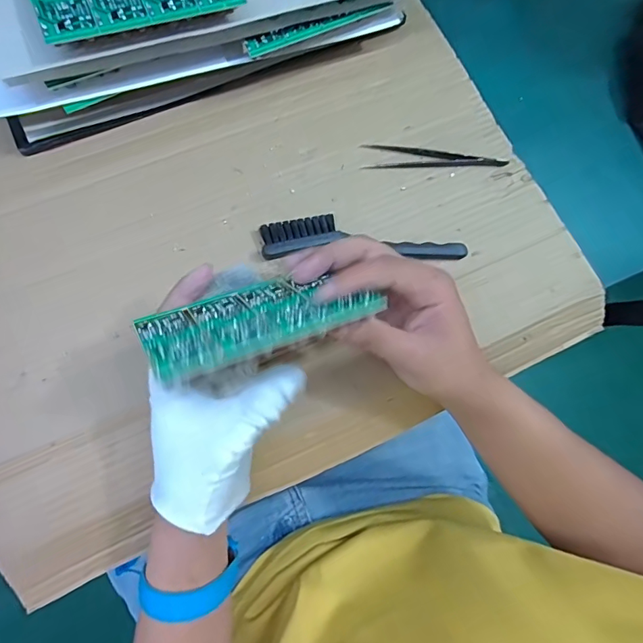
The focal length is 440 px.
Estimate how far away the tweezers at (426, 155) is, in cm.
39.7
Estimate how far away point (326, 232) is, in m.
0.36
